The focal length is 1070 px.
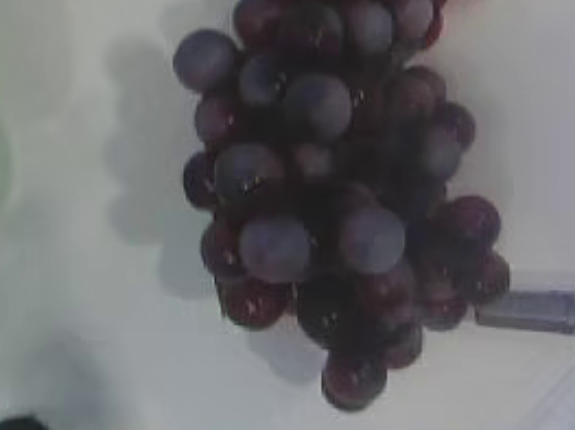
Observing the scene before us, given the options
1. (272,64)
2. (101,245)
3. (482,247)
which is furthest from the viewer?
(101,245)

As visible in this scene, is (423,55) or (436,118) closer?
(436,118)

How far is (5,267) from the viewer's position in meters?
0.379

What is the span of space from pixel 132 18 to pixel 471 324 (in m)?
0.162

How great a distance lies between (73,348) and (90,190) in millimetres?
55

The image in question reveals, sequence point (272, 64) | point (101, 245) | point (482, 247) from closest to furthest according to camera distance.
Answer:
point (272, 64)
point (482, 247)
point (101, 245)

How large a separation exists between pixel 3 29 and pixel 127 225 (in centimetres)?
8.4

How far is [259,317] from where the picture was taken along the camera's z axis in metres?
0.317

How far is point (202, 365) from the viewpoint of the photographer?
37.4cm

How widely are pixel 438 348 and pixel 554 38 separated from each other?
4.63 inches

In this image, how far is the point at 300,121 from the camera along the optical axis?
0.285 metres

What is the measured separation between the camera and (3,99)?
15.09 inches

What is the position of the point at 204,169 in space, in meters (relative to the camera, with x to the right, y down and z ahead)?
(-0.024, -0.013, 0.305)

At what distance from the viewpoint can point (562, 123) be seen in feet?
1.241

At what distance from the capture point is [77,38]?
385mm

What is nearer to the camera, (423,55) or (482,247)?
(482,247)

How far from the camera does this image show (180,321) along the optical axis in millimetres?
375

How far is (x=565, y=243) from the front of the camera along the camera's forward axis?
0.374 m

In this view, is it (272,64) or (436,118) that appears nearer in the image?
(272,64)

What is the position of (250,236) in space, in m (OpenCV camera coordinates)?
(-0.010, 0.006, 0.278)

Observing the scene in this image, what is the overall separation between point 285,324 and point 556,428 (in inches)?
3.93

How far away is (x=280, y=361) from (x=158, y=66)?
4.46 inches

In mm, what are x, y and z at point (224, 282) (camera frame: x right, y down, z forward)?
(-18, 20, 310)
